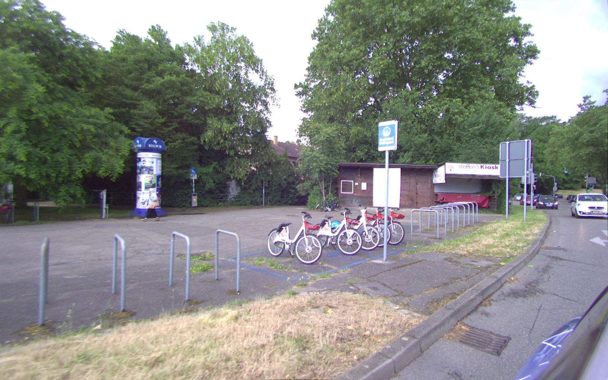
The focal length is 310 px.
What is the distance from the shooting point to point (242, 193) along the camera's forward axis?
85.1ft

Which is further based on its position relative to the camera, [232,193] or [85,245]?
[232,193]

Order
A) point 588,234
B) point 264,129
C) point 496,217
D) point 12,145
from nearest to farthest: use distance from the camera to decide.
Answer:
point 588,234
point 12,145
point 496,217
point 264,129

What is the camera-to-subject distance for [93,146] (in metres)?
15.8

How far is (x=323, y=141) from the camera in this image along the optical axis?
59.5ft

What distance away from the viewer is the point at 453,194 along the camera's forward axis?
19124 millimetres

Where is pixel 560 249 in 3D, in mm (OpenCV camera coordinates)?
(6644, 1545, 8034)

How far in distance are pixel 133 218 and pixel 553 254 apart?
16729 millimetres

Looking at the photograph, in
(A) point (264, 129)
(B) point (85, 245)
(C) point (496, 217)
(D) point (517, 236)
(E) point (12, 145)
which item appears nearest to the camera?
(B) point (85, 245)

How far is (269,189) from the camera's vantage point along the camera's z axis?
2761cm

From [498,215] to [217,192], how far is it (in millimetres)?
18451

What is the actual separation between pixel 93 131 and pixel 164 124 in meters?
6.37

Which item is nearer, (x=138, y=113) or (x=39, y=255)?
(x=39, y=255)

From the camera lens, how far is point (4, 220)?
44.7 feet

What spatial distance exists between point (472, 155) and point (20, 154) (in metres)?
23.1

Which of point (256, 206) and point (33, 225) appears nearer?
point (33, 225)

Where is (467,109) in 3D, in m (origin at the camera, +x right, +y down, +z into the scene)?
(11.88, -5.26, 22.25)

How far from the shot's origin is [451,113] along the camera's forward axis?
2245 centimetres

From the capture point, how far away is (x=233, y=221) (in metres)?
14.4

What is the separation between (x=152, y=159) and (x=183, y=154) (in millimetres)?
3721

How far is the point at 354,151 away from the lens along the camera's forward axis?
2017cm

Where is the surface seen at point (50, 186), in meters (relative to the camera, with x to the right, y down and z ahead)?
(-10.76, 0.00, 13.59)

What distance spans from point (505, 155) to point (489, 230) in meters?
5.87
